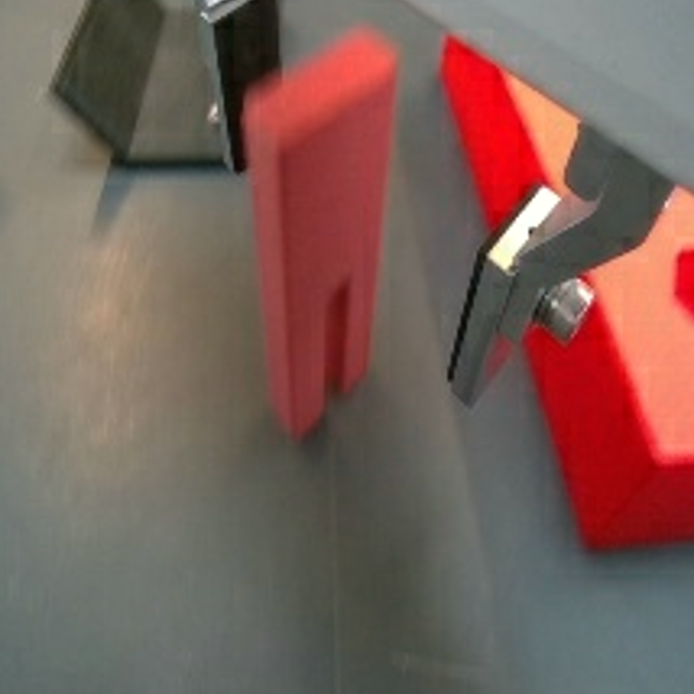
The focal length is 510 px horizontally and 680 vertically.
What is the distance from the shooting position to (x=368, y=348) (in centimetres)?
19.8

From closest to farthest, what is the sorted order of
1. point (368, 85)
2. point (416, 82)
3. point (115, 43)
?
1. point (368, 85)
2. point (115, 43)
3. point (416, 82)

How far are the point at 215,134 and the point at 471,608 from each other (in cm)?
20.9

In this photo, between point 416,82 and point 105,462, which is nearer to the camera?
point 105,462

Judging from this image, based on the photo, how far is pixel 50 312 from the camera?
21.3cm

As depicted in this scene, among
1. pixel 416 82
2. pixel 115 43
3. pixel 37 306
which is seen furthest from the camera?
pixel 416 82

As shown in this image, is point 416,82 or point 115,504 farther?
point 416,82

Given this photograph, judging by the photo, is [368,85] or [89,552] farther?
[89,552]

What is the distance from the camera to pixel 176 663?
0.15 meters

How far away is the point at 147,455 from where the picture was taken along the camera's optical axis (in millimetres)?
184

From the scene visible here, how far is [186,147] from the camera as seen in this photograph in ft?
0.85

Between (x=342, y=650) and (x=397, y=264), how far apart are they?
0.13 m

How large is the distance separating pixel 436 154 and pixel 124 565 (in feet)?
0.69

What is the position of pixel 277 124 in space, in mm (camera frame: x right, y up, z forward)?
(-16, 38, 114)

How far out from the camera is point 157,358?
20.5cm

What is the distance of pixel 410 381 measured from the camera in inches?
8.09

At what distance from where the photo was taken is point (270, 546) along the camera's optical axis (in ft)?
0.56

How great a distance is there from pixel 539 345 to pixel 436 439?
0.166ft

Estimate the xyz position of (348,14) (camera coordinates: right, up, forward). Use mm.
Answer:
(1, 171, 343)

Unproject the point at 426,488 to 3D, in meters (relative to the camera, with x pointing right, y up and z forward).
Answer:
(0.029, -0.038, 0.184)

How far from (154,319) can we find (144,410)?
1.36 inches

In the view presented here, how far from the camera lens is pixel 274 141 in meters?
0.11

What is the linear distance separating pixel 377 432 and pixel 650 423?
8.9 cm
